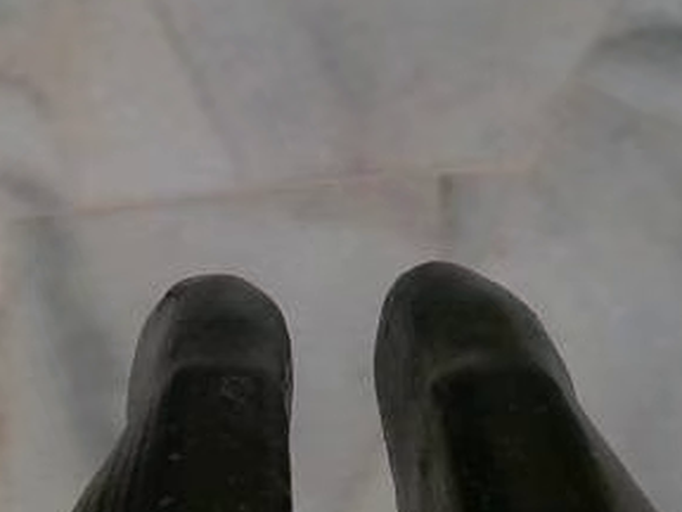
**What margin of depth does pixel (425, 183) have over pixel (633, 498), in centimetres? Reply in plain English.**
Pixel (425, 183) is farther by 63.2 centimeters.

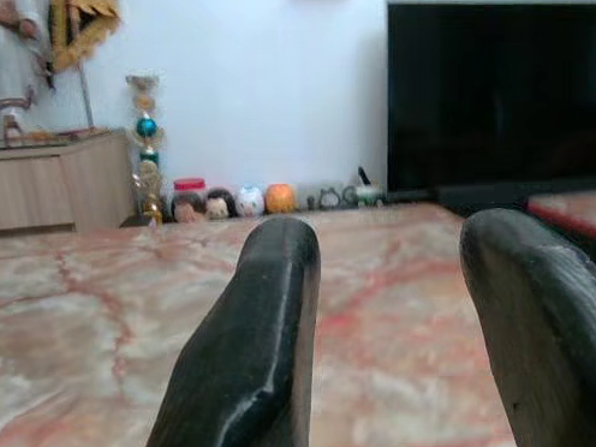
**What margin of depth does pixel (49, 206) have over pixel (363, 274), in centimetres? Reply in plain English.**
Pixel (49, 206) is farther by 37.4 centimeters.

